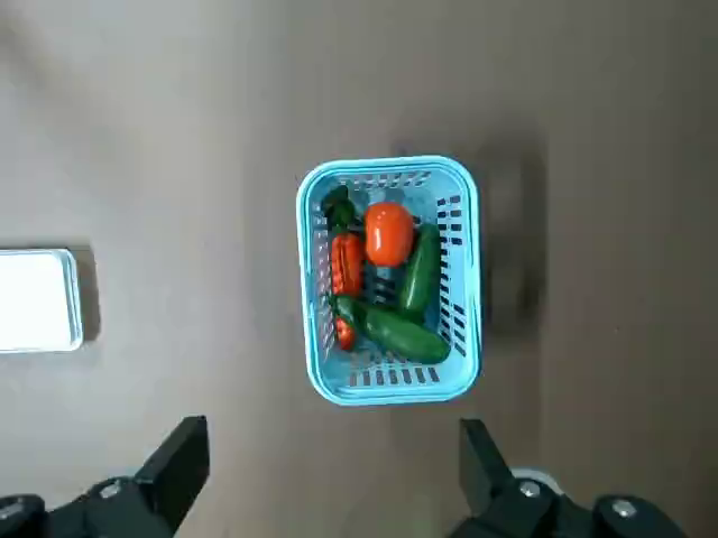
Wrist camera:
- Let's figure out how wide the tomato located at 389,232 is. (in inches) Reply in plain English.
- Measured across, the tomato located at 389,232 comes to 2.5 inches.
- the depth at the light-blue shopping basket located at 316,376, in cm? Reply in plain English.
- The estimated depth of the light-blue shopping basket located at 316,376 from the camera is 48.4 centimeters.
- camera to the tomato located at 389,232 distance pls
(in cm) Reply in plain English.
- The estimated depth of the tomato located at 389,232 from the camera is 54.8 centimeters.
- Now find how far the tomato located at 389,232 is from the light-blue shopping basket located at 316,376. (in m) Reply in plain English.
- The Euclidean distance from the light-blue shopping basket located at 316,376 to the tomato located at 389,232 measures 0.197 meters.
